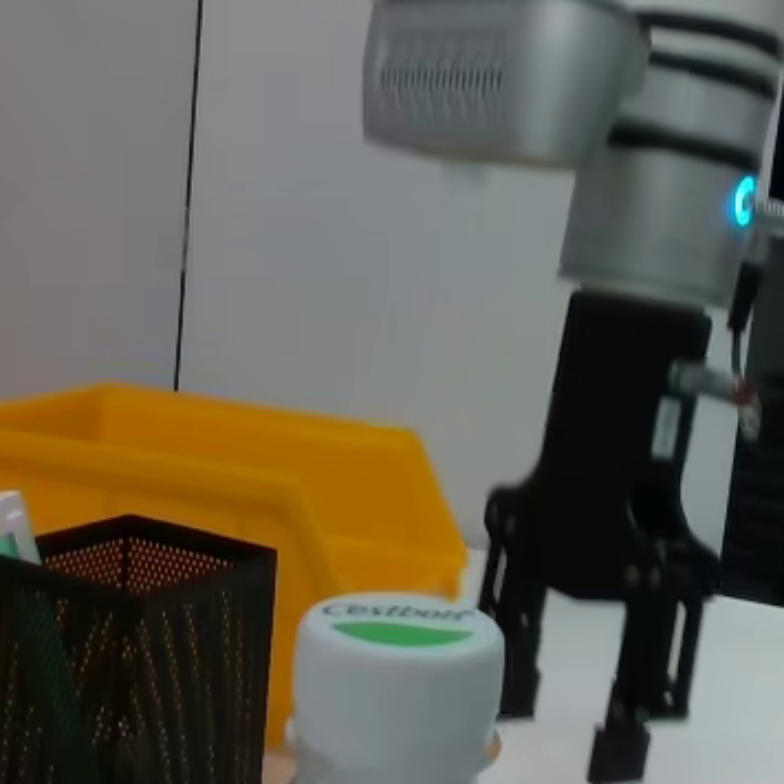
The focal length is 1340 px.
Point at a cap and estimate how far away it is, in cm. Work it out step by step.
Pixel: (395, 668)
Endpoints: (296, 673), (498, 690)
Size in the image = √((498 - 296)² + (690 - 673)²) = 203 px
True size ≈ 3.0 cm
Depth = focal length × true size / size in the image = 1340 × 3.0 / 203 = 19.8 cm
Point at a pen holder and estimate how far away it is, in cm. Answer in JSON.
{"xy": [122, 646], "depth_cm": 42.4}
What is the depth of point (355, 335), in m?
0.954
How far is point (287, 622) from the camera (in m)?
0.561
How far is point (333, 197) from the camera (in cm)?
94.2
